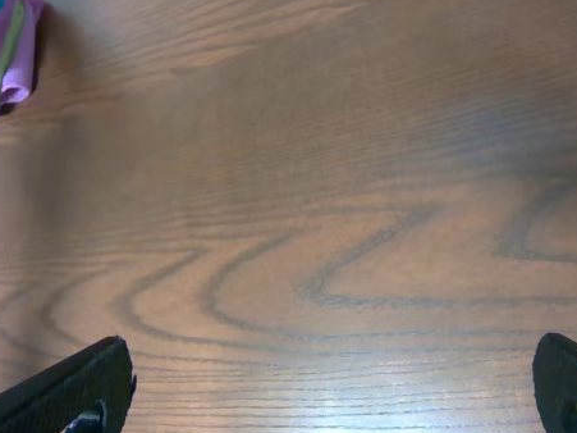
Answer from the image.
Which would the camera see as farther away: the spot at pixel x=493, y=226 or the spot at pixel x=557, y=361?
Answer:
spot at pixel x=493, y=226
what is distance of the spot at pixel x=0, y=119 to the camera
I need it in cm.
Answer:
56.7
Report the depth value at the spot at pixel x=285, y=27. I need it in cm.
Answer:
36.7
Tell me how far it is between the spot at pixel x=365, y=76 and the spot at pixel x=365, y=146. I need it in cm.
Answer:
5.8
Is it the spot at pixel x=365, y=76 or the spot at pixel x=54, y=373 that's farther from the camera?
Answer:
spot at pixel x=365, y=76
